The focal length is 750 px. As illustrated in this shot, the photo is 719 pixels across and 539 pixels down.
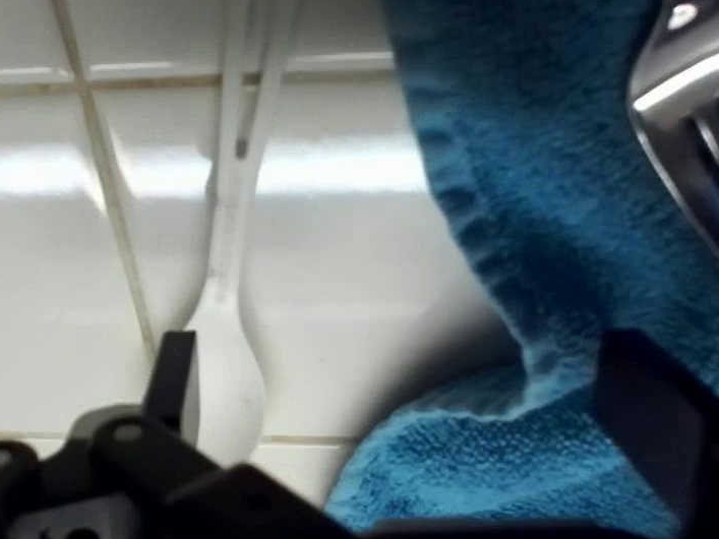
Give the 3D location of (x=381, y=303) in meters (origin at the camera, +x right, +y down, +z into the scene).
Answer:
(0.005, 0.008, 0.181)

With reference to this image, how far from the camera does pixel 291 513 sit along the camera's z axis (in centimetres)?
8.9

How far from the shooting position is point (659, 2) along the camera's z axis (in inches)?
5.21

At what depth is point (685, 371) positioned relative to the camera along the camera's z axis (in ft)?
0.468

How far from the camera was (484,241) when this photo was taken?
6.26 inches

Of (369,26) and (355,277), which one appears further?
(355,277)

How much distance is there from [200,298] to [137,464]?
80 mm

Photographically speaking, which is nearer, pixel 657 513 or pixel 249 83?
pixel 249 83

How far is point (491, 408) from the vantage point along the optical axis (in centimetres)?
18.4

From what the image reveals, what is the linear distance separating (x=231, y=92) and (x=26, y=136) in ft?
0.152

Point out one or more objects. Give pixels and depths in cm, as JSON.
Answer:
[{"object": "blue towel", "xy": [489, 477], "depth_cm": 20.3}, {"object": "white plastic spoon", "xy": [231, 379], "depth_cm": 19.8}]

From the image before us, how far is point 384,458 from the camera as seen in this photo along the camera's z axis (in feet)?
0.672

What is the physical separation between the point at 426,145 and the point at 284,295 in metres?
0.053

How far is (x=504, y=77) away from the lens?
140 mm

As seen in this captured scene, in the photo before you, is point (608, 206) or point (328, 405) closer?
point (608, 206)

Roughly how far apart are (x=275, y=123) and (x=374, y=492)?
0.381 ft

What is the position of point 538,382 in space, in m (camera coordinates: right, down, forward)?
(0.038, 0.024, 0.167)

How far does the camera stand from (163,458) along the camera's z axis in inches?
4.16
